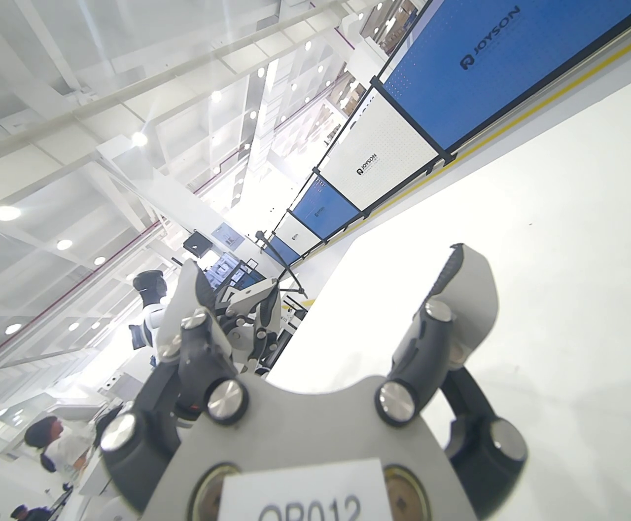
Taking depth into account, the point at x=213, y=112 and the point at x=284, y=190 are 2.2 m apart.
The camera's distance to the point at x=94, y=340 is greater than its distance to the point at x=523, y=225 by 4.3 m.
From the viewpoint of this photo, the point at x=189, y=171 is 4.4 m away.
From the camera's viewpoint, the farther of the point at x=265, y=89 and the point at x=284, y=190 is the point at x=284, y=190.
Along the camera's viewing axis, the point at x=213, y=112 is 3.9 m out.
The 3D distance between the point at x=171, y=446 and the point at x=94, y=340 comes to 6.8 m.
